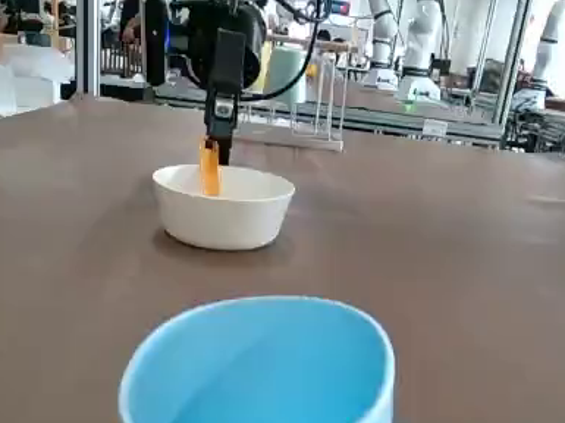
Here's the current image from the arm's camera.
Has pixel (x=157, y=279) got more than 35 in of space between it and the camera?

No.

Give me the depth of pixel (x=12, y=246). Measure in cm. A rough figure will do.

42 cm.

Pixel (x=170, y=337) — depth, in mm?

139 mm.

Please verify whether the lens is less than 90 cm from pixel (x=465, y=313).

Yes.

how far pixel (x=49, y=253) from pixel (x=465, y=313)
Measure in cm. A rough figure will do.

30 cm.

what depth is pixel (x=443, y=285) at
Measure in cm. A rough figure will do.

44 cm.

